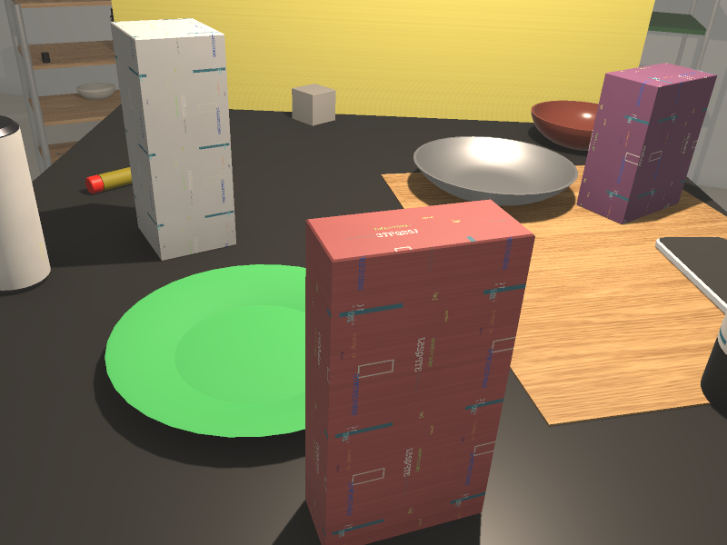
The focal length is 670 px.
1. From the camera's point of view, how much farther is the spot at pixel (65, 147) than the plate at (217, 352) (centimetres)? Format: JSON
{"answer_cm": 150.9}
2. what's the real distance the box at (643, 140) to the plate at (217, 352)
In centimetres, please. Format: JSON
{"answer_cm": 46.4}
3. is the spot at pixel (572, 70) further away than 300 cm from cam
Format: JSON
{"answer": false}
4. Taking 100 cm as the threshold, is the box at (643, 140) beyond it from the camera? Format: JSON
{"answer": false}
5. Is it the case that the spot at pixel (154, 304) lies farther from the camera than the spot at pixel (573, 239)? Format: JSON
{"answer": false}
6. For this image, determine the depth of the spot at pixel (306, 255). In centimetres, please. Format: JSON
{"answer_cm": 29.4}
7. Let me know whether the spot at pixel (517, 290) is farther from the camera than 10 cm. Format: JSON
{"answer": true}
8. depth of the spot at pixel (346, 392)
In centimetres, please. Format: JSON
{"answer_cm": 29.1}
